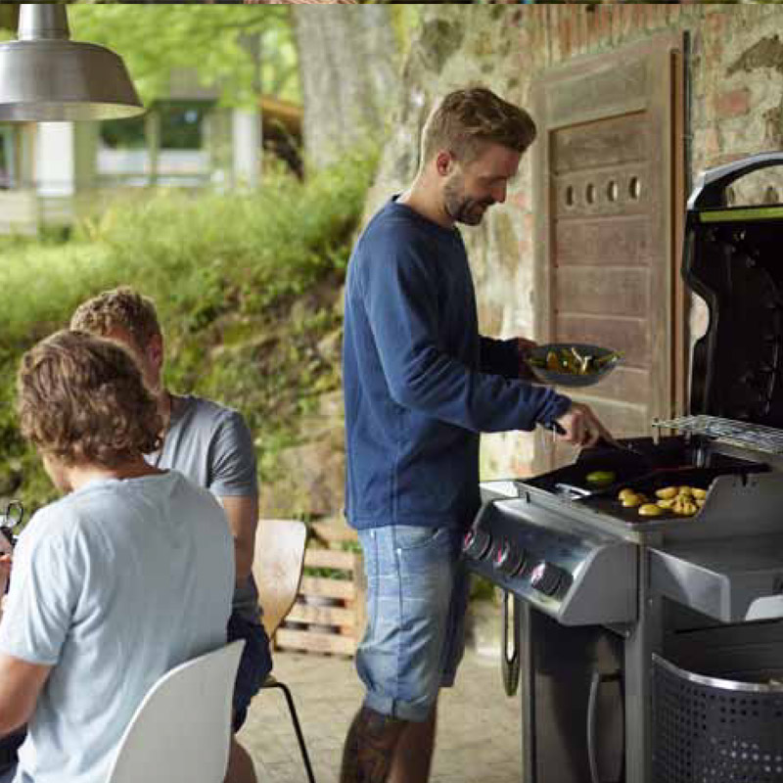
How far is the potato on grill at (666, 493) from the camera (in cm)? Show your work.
Opposite edges: (655, 495), (678, 491)
Physical span ≈ 4.9 cm
Span in pixels = √((678 − 655)² + (495 − 491)²) = 23 px
Focal length ≈ 1410 px
Depth = focal length × physical span ÷ span in pixels = 1410 × 4.9 ÷ 23 = 300.4 cm
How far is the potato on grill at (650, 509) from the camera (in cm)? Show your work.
Opposite edges: (637, 510), (662, 510)
Physical span ≈ 4.9 cm
Span in pixels = 662 − 637 = 25 px
Depth = focal length × physical span ÷ span in pixels = 1410 × 4.9 ÷ 25 = 276.4 cm
